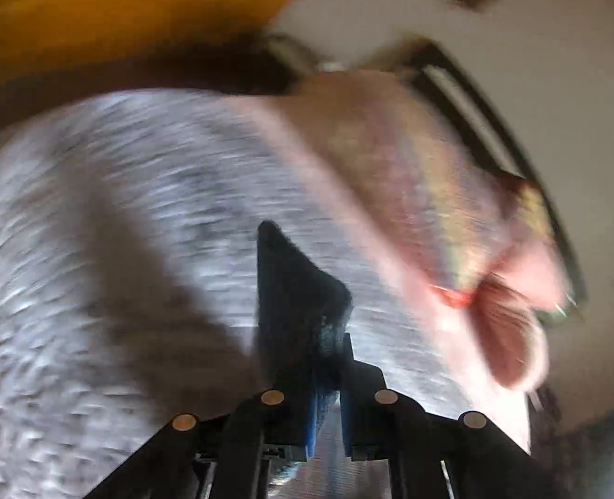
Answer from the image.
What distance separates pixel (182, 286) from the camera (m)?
It's roughly 0.255 meters from the lens.
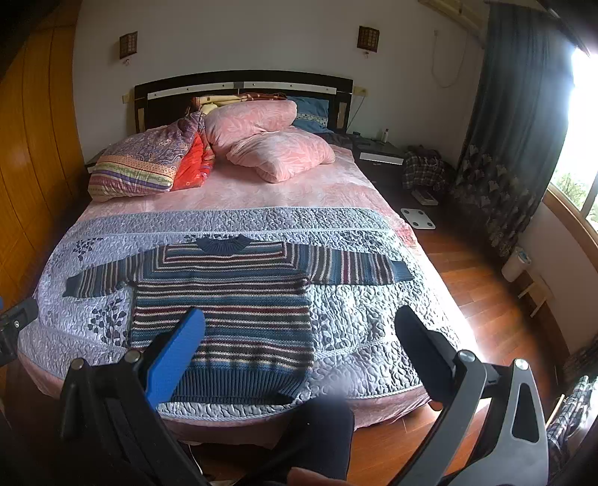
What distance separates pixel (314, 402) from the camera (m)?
It's roughly 0.412 meters from the lens.
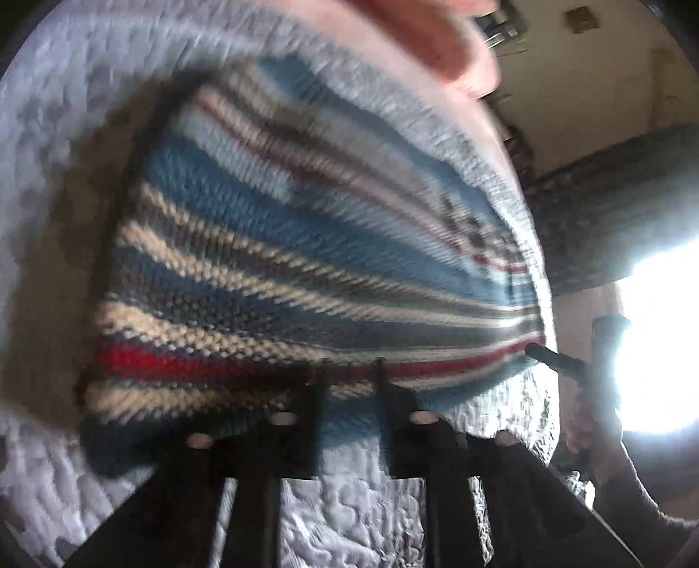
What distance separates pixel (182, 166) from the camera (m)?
It's roughly 0.102 meters from the lens.
